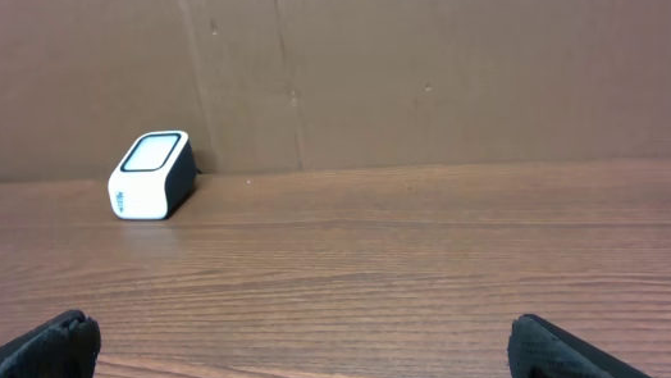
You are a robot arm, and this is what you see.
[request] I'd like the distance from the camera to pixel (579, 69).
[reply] It's roughly 54.0 centimeters from the lens.
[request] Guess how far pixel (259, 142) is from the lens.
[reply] I'd estimate 66.1 centimeters.
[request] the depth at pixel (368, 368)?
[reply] Around 31.1 centimeters.
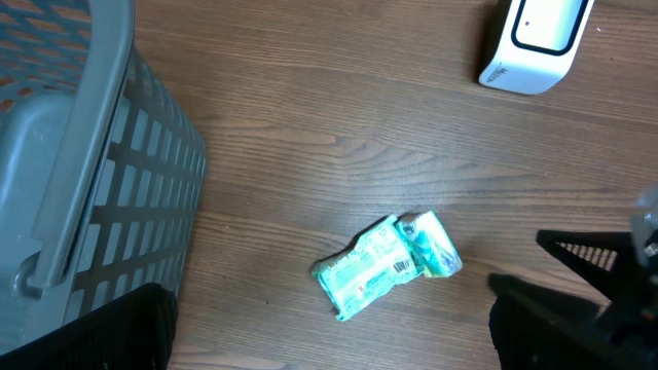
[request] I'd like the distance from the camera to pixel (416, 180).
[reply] It's roughly 42.6 centimeters from the lens.
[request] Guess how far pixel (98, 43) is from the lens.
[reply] I'd estimate 14.8 centimeters.
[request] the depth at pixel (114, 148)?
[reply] Around 18.3 centimeters.
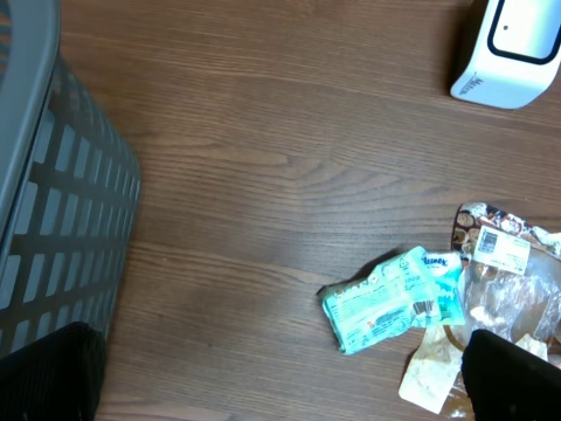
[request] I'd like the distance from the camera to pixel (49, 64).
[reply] It's roughly 15.1 centimeters from the lens.
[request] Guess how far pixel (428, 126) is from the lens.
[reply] I'd estimate 43.6 centimeters.
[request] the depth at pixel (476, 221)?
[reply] Around 42.2 centimeters.
